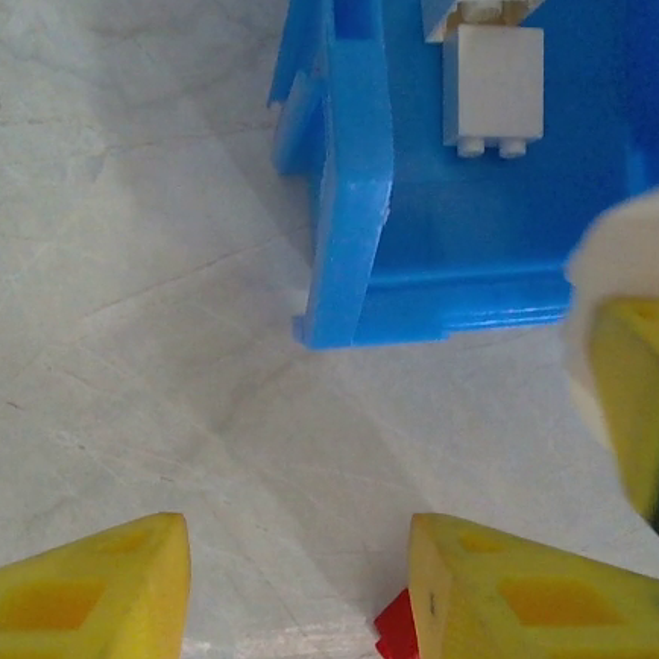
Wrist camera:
How far forward, along the gripper's axis, is the red lego at 394,636 from the tips of the jaws? -> ~7.3 cm
Before grasping, in my camera's picture, do I need to go up or down to point straight at the red lego at 394,636? -> Down
How much left-right adjustment before the fingers are lined up with the red lego at 394,636? -> 3.5 cm to the right
